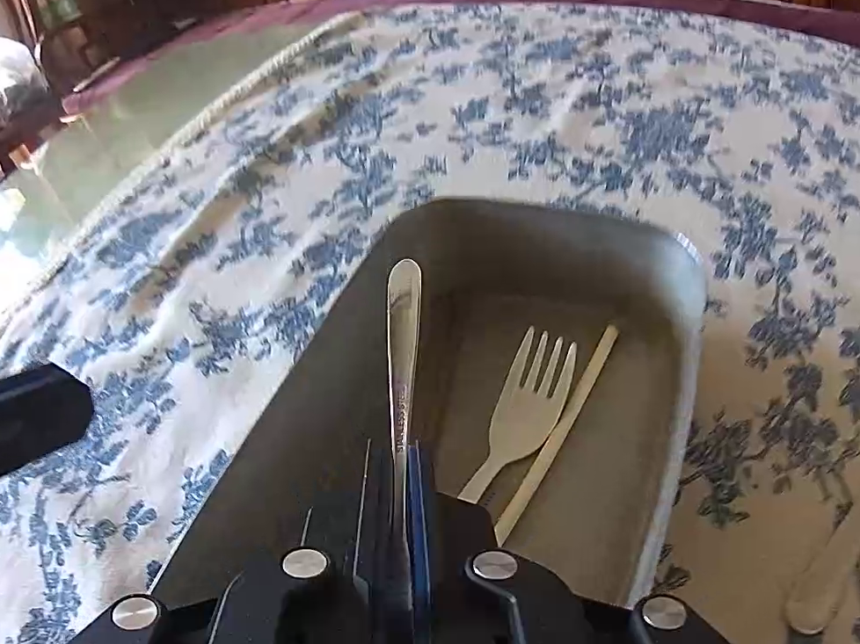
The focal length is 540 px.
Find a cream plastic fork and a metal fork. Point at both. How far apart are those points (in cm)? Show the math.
Cream plastic fork: at (530, 404), depth ≈ 19.3 cm
Metal fork: at (808, 614), depth ≈ 12.1 cm
Offset in the image plane ≈ 11.0 cm
Depth offset = 19.3 - 12.1 = 7.2 cm
Total distance = √(offset in the image plane² + depth offset²) = √(11.0² + 7.2²) = 13.1 cm
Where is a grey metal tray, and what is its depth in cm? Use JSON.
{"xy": [506, 269], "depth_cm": 22.9}
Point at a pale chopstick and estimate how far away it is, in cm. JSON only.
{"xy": [521, 499], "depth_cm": 17.6}
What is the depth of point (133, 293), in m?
0.32
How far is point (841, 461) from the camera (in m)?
0.15
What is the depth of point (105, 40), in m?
1.37
